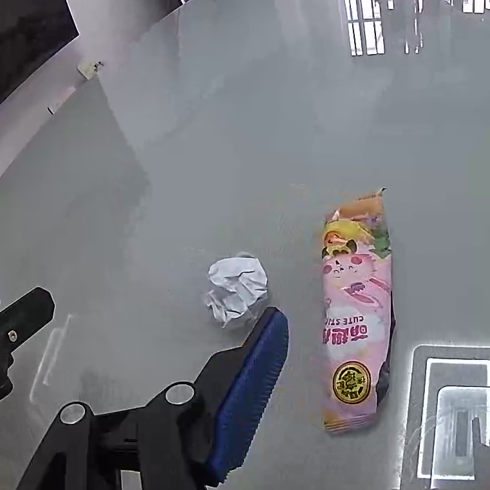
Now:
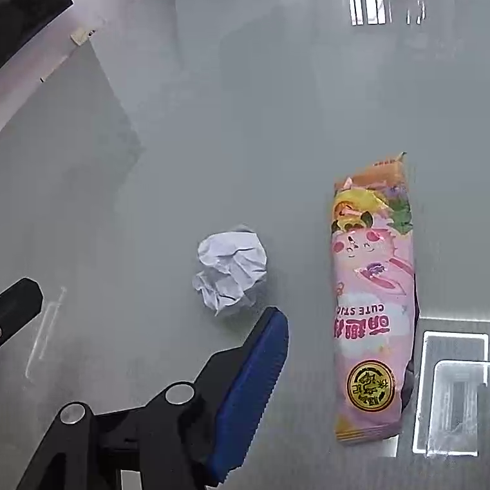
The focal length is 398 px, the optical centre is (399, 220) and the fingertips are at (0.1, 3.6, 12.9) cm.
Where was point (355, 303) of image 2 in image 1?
[339, 315]
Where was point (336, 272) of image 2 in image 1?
[325, 290]
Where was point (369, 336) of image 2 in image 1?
[351, 342]
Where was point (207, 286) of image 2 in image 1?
[216, 302]
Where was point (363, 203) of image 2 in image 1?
[348, 232]
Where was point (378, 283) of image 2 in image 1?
[360, 299]
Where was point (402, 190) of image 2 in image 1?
[381, 221]
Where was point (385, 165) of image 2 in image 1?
[367, 199]
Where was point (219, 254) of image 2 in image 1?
[227, 276]
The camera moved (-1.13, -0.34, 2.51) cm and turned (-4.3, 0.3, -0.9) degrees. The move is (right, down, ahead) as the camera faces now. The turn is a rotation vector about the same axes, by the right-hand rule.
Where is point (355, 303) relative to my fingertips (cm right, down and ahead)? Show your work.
In image 1: (339, 315)
Lens distortion: small
Without the rotation = (339, 315) rotated by (4.3, -0.3, 0.9) degrees = (337, 283)
Shift in y = 283 - 303 = -20 px
Pixels from centre = 283 - 220 = 63 px
Depth = (focal length * move down - pixels from centre * move ahead) / shift = (398 * (-0.34) - 63 * 2.51) / (-20) = (-135.32 - 158.13) / (-20) = -293.45 / (-20) = 14.7 cm
Right of the camera = (x - centre x) * depth / focal length = (355 - 399) * 14.7 / 398 = -1.6 cm
Down from the camera = (y - centre y) * depth / focal length = (303 - 220) * 14.7 / 398 = 3.1 cm
Offset = (right, down, depth) - fingertips = (-1.6, 3.1, 14.7) - (0.1, 3.6, 12.9) = (-1.7, -0.5, 1.8) cm
Between the fingers? no
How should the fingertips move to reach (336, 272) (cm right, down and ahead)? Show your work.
In image 1: (325, 290)
Lens distortion: too large to triangulate
Estimated depth ~ 16.7 cm
Right of the camera = (x - centre x) * depth / focal length = (336 - 399) * 16.7 / 398 = -2.6 cm
Down from the camera = (y - centre y) * depth / focal length = (272 - 220) * 16.7 / 398 = 2.2 cm
Offset = (right, down, depth) - fingertips = (-2.6, 2.2, 16.7) - (0.1, 3.6, 12.9) = (-2.7, -1.4, 3.8) cm
Between the fingers? no
